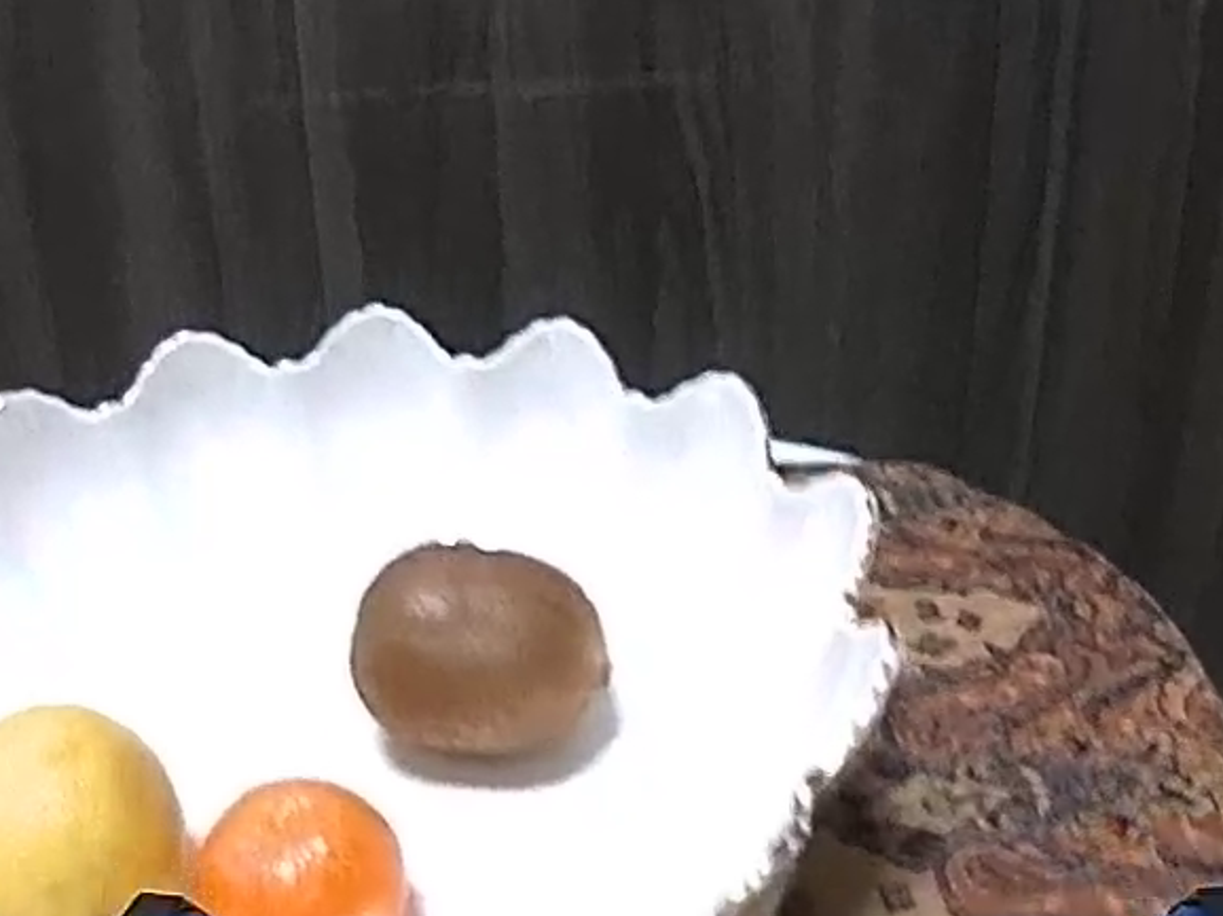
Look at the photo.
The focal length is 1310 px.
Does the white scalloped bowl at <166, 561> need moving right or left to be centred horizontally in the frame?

Right

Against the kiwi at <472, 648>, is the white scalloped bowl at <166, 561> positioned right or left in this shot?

Left

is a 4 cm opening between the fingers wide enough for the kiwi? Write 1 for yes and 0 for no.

0

